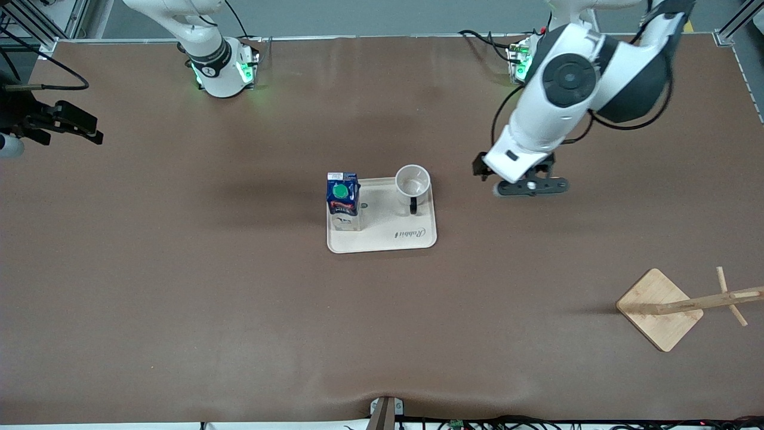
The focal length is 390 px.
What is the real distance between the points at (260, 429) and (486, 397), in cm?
55.2
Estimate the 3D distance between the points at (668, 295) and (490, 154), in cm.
75.6
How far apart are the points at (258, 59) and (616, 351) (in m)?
1.371
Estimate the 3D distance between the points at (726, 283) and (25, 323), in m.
1.677
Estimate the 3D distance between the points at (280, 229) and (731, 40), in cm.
161.8
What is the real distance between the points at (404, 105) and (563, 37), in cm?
73.8
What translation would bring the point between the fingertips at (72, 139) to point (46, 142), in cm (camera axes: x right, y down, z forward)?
-4.2, 0.6, -0.3
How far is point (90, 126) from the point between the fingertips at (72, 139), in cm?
8.9
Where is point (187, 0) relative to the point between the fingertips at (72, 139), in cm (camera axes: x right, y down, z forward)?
6.5, -37.8, 26.3
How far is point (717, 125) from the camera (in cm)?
122.4
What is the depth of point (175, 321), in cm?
103.9
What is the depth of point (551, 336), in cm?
100.5
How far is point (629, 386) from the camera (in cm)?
96.2
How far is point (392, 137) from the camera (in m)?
1.219
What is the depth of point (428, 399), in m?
0.945
